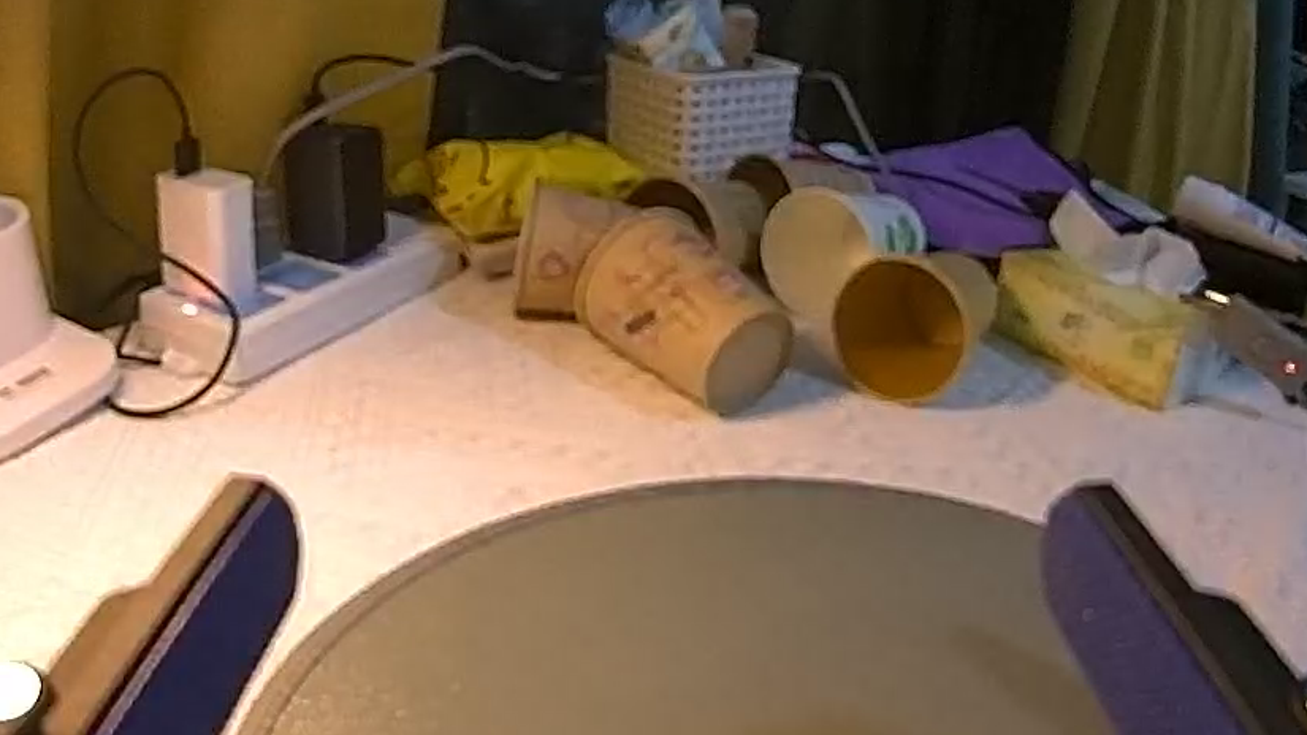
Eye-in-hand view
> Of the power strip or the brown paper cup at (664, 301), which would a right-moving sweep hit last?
The brown paper cup
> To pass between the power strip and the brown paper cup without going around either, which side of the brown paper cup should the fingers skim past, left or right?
Left
